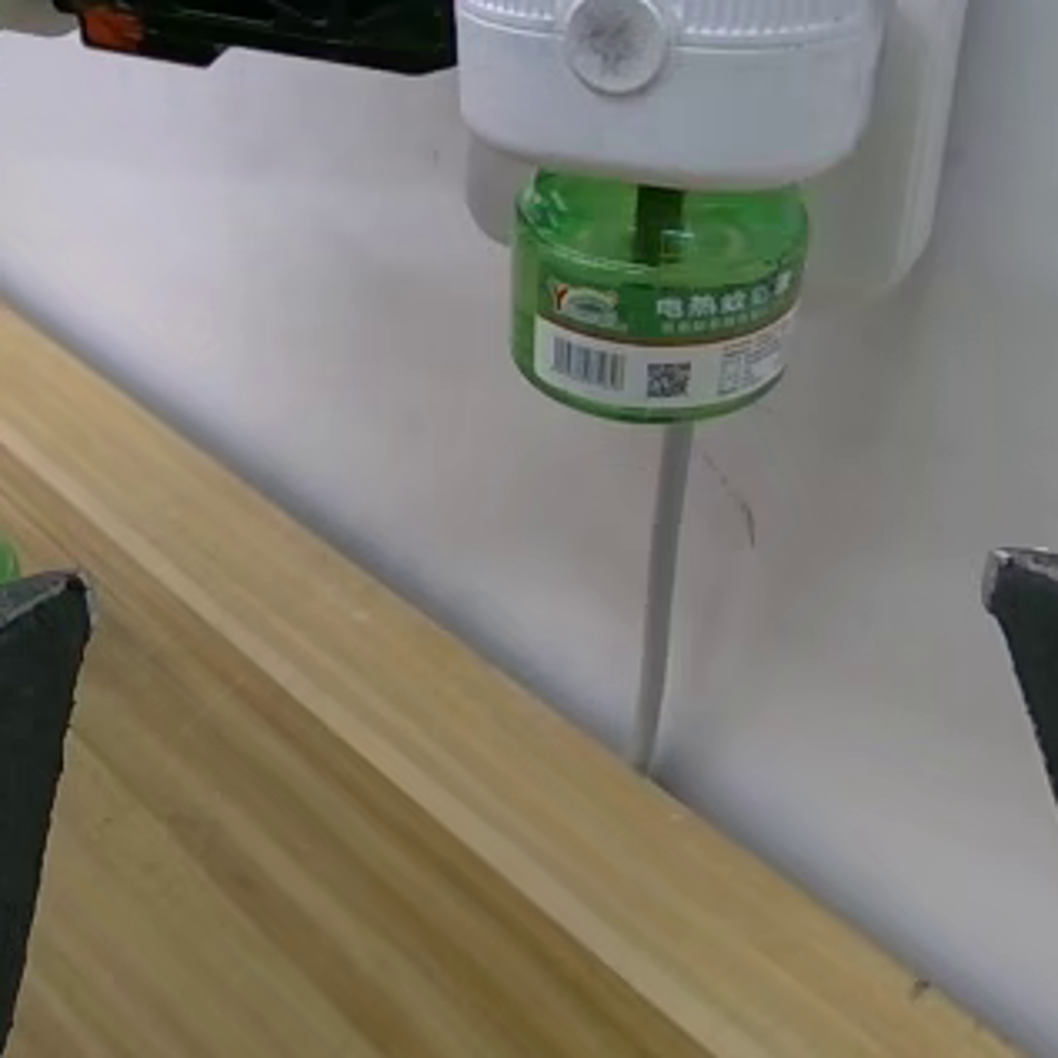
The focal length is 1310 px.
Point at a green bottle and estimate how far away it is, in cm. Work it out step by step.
Pixel: (652, 288)
Edges: (515, 293), (791, 309)
Size in pixels = √((791 - 515)² + (309 - 293)²) = 276 px
Actual size ≈ 4.3 cm
Depth = focal length · actual size / size in pixels = 1310 · 4.3 / 276 = 20.4 cm
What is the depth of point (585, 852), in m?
0.350
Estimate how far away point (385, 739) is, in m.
0.383
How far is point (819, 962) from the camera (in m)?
0.321
